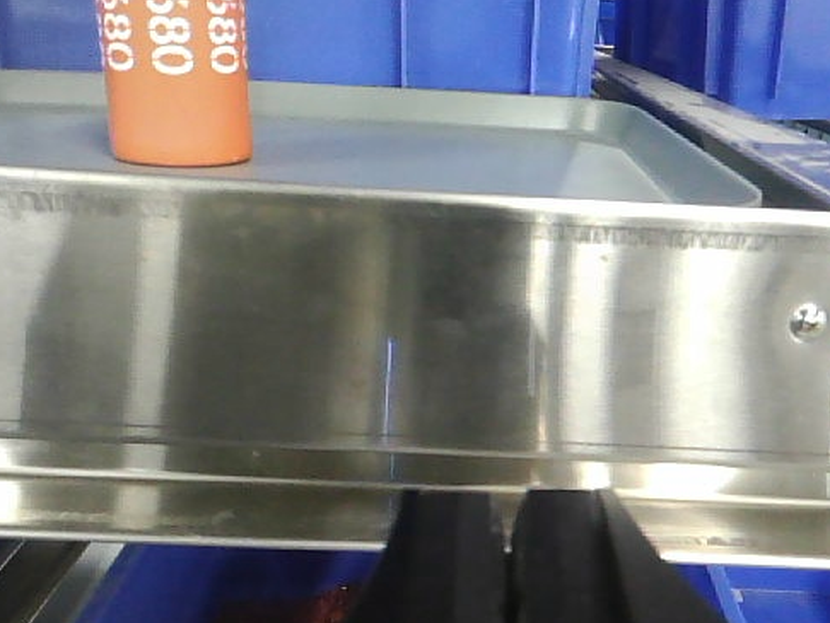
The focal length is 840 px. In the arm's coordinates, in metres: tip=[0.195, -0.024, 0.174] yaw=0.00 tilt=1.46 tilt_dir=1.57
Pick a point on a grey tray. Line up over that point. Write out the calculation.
Grey tray: at (636, 147)
Where the gripper would land: (498, 527)
Gap right in the image: about 0.067 m
Gap up in the image: about 0.292 m
Image right, in the arm's axes = (cos(yaw), sin(yaw)) = (cos(0.00), sin(0.00)) = (1.000, 0.000)
Image up, in the arm's axes = (-sin(yaw), cos(yaw)) = (0.000, 1.000)
Move = gap right * image right + gap up * image up = 0.067 * (1.000, 0.000) + 0.292 * (0.000, 1.000) = (0.067, 0.292) m
Target = tip + move = (0.195, -0.024) + (0.067, 0.292) = (0.262, 0.268) m
Length of the move = sqrt(0.067^2 + 0.292^2) = 0.300 m
Lined up before the move (within 0.02 m)? 0.300 >= 0.02, so no
